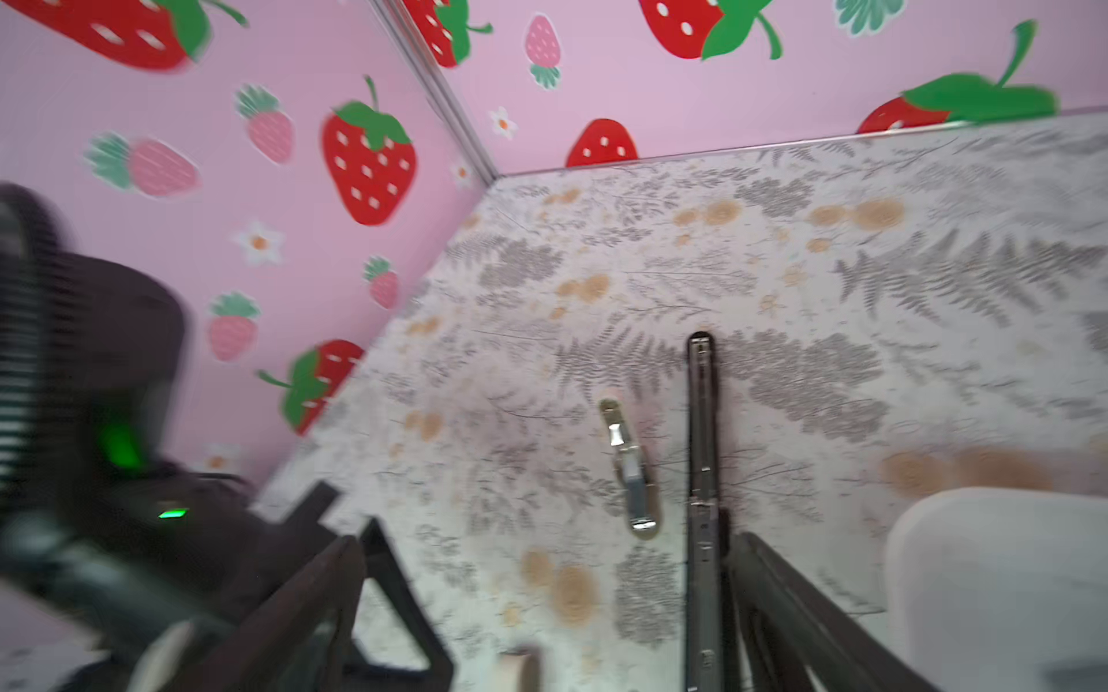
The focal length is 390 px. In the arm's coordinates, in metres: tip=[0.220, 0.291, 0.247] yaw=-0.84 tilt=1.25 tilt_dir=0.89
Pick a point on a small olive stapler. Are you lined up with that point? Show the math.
Small olive stapler: at (630, 474)
Spot straight below the gripper: (698, 652)
Error right in the picture ≈ -0.025 m
Error up in the picture ≈ 0.111 m
Picture right, in the arm's axes = (cos(yaw), sin(yaw)) = (cos(-0.84), sin(-0.84)) = (0.667, -0.745)
Picture up, in the arm's axes = (-sin(yaw), cos(yaw)) = (0.745, 0.667)
Move = error right * picture right + error up * picture up = -0.025 * (0.667, -0.745) + 0.111 * (0.745, 0.667) = (0.066, 0.093) m
Target = tip + move = (0.220, 0.291) + (0.066, 0.093) = (0.286, 0.384) m
Distance to move = sqrt(0.066^2 + 0.093^2) = 0.114 m
Lined up (within 0.02 m)? 0.114 >= 0.02, so no
